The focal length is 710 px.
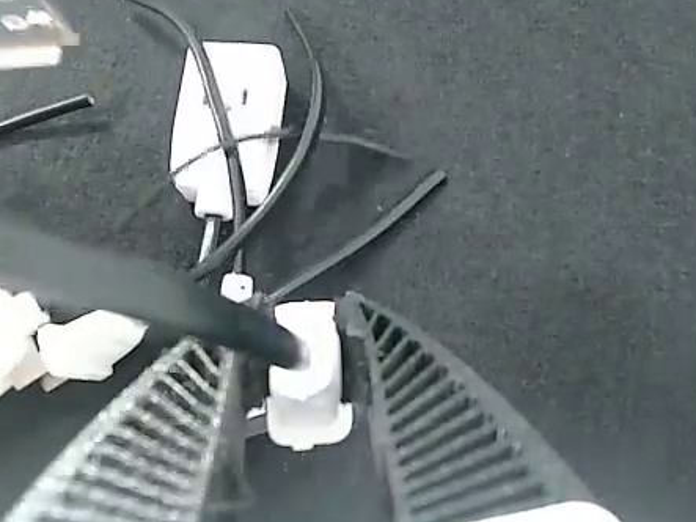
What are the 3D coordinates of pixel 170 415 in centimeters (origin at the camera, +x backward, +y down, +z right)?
(-9.9, 2.1, -2.4)

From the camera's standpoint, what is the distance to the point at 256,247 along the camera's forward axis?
223 mm

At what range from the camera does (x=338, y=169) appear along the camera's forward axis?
0.757ft

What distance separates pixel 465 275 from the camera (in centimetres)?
21.7

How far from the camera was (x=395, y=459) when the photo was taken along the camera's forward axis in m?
0.093

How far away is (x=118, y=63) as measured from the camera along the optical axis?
0.248 metres

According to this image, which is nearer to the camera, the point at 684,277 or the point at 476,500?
the point at 476,500

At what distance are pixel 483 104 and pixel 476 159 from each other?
0.068ft

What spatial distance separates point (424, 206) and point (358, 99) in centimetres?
4.5

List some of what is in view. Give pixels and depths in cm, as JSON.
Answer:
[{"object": "small white two-prong plug", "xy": [310, 412], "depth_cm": 12.2}]

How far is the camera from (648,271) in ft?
0.705

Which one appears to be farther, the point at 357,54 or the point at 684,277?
the point at 357,54

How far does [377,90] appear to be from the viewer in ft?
0.788

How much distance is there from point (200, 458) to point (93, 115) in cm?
18.0

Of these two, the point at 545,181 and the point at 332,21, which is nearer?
the point at 545,181

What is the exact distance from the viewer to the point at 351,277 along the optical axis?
218mm

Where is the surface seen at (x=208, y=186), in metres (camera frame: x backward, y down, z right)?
(-0.214, -0.022, -0.042)
